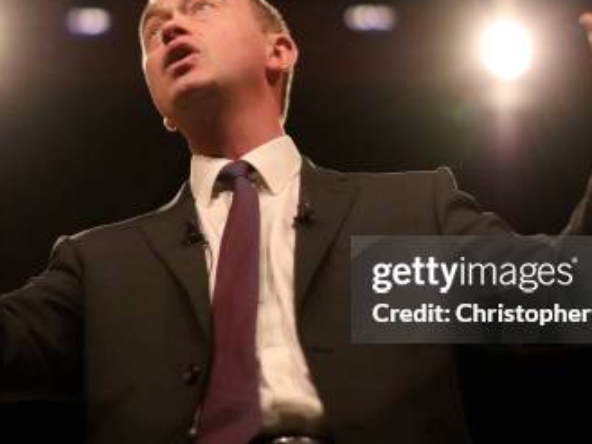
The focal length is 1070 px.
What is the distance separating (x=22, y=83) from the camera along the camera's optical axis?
336cm

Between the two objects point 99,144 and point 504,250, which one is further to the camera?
point 99,144

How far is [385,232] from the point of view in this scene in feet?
6.17

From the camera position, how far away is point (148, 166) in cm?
331

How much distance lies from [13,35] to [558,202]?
1.81 meters

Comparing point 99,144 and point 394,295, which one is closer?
point 394,295

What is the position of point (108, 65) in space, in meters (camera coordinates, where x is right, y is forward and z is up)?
(-0.59, 3.33, 0.49)

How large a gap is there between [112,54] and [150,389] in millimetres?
1820

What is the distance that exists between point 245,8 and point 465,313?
0.94m

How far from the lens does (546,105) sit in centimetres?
342

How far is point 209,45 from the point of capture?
2.20m

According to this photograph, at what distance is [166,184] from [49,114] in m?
0.47

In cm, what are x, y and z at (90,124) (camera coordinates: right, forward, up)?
(-65, 339, 31)

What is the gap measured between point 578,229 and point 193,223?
691 millimetres

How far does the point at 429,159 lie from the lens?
3.43 meters

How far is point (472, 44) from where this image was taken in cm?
335

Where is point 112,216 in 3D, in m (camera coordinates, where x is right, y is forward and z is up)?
(-0.56, 3.27, 0.02)

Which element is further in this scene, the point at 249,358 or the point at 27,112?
the point at 27,112

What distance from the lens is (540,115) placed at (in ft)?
11.2

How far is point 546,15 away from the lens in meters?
3.34

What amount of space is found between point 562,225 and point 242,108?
1.66 m
